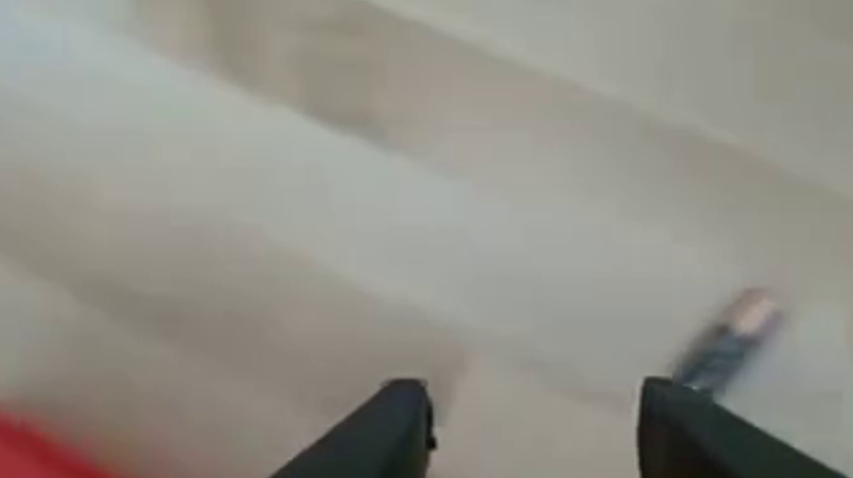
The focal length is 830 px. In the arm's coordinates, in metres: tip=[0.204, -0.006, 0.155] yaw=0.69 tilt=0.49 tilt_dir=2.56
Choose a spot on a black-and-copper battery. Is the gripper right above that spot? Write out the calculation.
Black-and-copper battery: pixel (726, 347)
Spot straight below the gripper: (577, 383)
Offset right in the image ≈ 0.047 m
Offset up in the image ≈ 0.012 m
Image right, in the arm's axes = (cos(yaw), sin(yaw)) = (cos(0.69), sin(0.69)) = (0.771, 0.637)
Image up, in the arm's axes = (-sin(yaw), cos(yaw)) = (-0.637, 0.771)
Move = offset right × image right + offset up × image up = 0.047 × (0.771, 0.637) + 0.012 × (-0.637, 0.771) = (0.029, 0.039) m
Goal = tip + move = (0.204, -0.006) + (0.029, 0.039) = (0.233, 0.033) m
Distance to move = √(0.029² + 0.039²) = 0.049 m
Lined up (within 0.02 m)? 0.049 ≥ 0.02, so no
